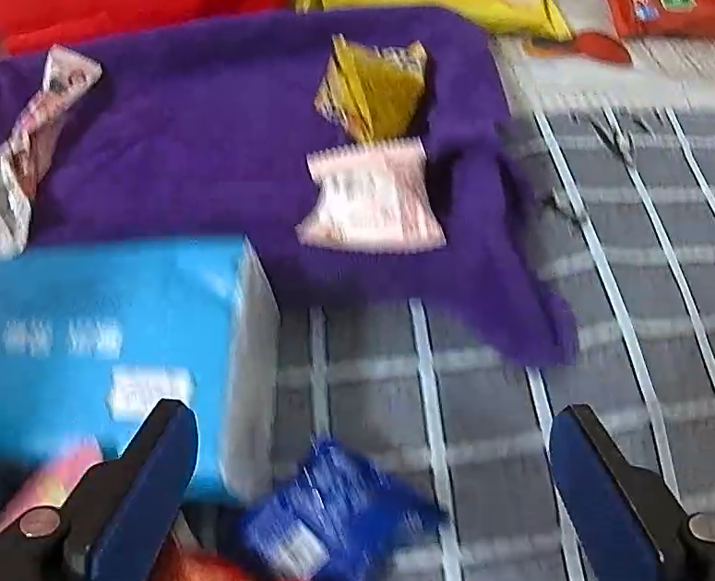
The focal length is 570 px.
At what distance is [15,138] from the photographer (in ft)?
0.989

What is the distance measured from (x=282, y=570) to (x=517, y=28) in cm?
35.8

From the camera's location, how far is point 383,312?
24.1cm

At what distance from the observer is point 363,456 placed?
20.6cm

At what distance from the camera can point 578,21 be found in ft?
1.272

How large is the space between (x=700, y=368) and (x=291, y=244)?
0.178m

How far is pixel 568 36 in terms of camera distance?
0.352m

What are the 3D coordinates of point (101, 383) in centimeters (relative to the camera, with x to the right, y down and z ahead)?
(-8.1, 3.0, 16.6)

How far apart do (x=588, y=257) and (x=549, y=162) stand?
0.210 ft

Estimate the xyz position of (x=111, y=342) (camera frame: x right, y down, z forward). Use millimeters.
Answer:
(-80, 18, 173)

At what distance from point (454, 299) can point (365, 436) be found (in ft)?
0.212

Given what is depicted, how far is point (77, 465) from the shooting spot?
0.148 metres

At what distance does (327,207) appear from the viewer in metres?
0.225

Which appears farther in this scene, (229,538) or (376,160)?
(376,160)

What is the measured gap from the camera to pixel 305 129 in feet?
1.021

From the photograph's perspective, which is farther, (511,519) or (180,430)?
(511,519)

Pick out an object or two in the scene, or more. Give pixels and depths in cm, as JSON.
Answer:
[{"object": "purple towel", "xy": [214, 131], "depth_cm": 32.1}, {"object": "yellow packet", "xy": [375, 80], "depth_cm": 25.9}, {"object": "blue packet", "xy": [334, 525], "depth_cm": 17.3}, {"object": "pale pink packet", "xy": [371, 195], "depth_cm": 22.3}, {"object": "blue box", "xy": [66, 354], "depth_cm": 17.1}]

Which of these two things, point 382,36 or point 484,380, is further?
point 382,36
